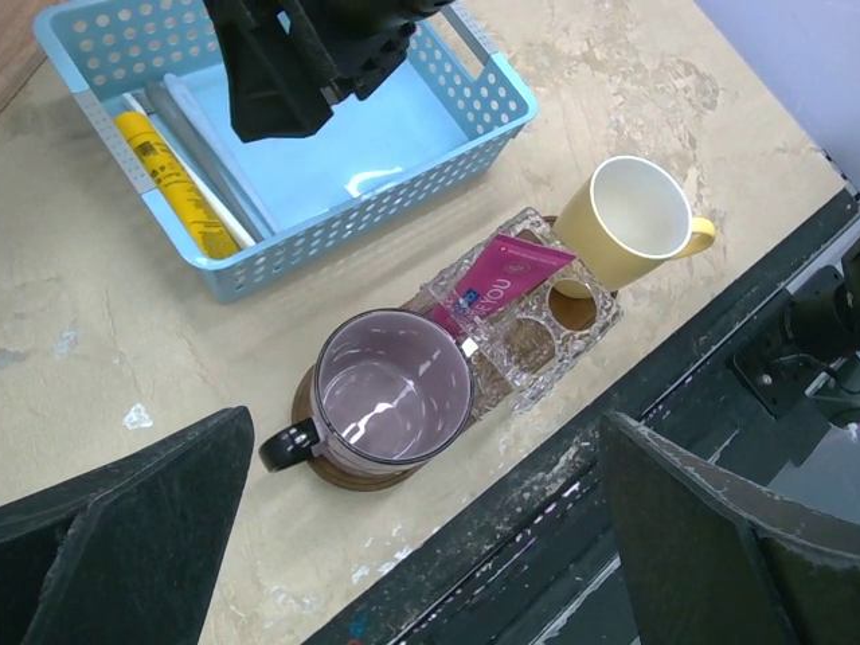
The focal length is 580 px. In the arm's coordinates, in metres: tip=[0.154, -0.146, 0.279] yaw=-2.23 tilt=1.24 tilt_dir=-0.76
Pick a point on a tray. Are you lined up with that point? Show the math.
Tray: at (320, 473)
Spot straight below the gripper: (325, 506)
Gap right in the image ≈ -0.007 m
Gap up in the image ≈ 0.020 m
Image right, in the arm's axes = (cos(yaw), sin(yaw)) = (cos(-2.23), sin(-2.23)) = (-0.612, -0.790)
Image up, in the arm's axes = (-sin(yaw), cos(yaw)) = (0.790, -0.612)
Move = gap right × image right + gap up × image up = -0.007 × (-0.612, -0.790) + 0.020 × (0.790, -0.612) = (0.020, -0.007) m
New position = tip + move = (0.154, -0.146) + (0.020, -0.007) = (0.174, -0.153) m
Distance to move = √(0.020² + (-0.007)²) = 0.021 m
Lined up (within 0.02 m)? 0.021 ≥ 0.02, so no
